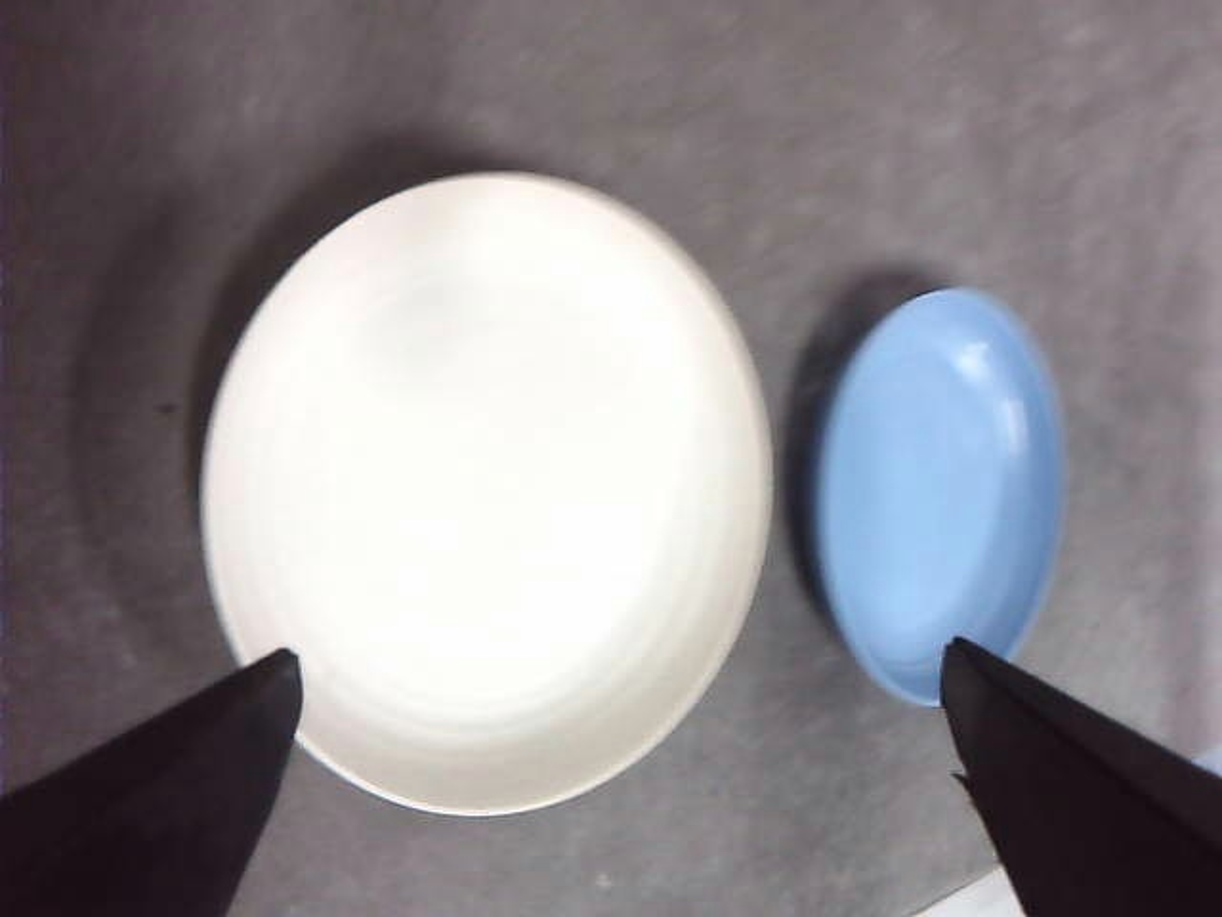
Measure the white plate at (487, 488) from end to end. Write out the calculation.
Physical size ~ 20.1 cm
Edge pixels: (486, 174), (486, 814)
Apparent size = 814 - 174 = 640 px
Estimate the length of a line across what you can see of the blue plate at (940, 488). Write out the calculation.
Physical size ~ 19.4 cm
Edge pixels: (926, 293), (926, 705)
Apparent size = 705 - 293 = 412 px
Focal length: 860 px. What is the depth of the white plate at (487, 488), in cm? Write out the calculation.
Depth = focal length * physical size / apparent size = 860 * 20.1 / 640 = 27.0 cm
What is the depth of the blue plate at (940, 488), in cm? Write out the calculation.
Depth = focal length * physical size / apparent size = 860 * 19.4 / 412 = 40.5 cm
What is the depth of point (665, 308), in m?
0.330
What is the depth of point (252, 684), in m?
0.110
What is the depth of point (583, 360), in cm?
31.7
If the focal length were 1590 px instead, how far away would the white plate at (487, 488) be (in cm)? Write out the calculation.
Depth = focal length * physical size / apparent size = 1590 * 20.1 / 640 = 49.9 cm
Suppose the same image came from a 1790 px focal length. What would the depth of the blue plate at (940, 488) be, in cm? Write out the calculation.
Depth = focal length * physical size / apparent size = 1790 * 19.4 / 412 = 84.3 cm
